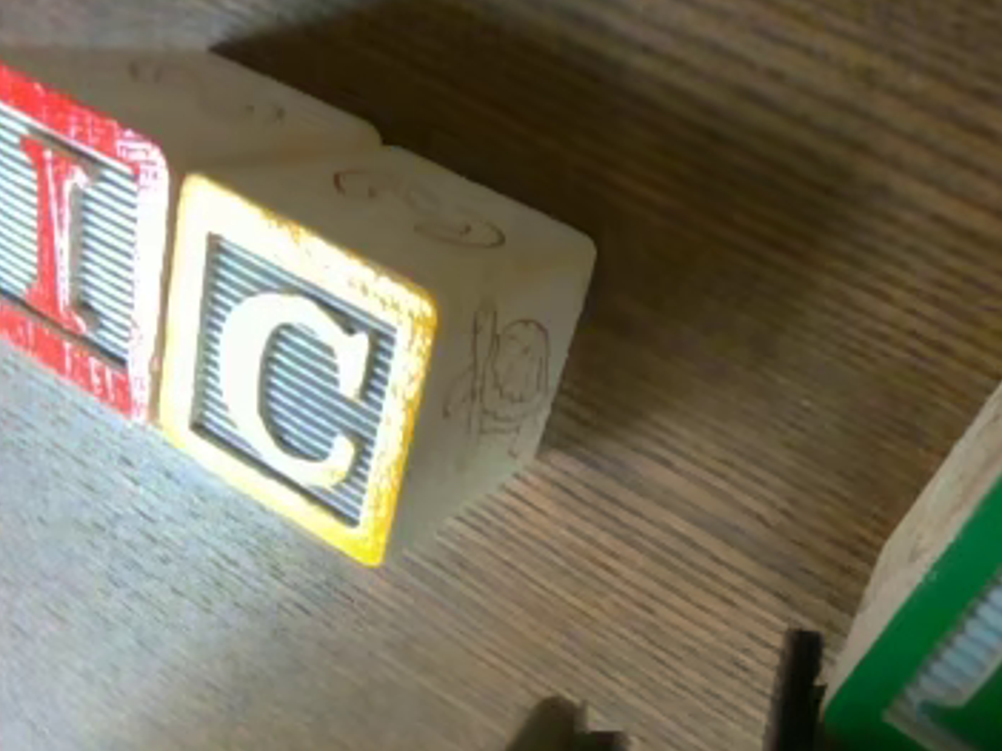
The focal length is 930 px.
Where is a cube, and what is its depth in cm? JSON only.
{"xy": [87, 127], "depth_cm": 8.6}
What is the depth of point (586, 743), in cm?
7.7
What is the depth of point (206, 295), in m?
0.09
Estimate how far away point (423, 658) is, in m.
0.14
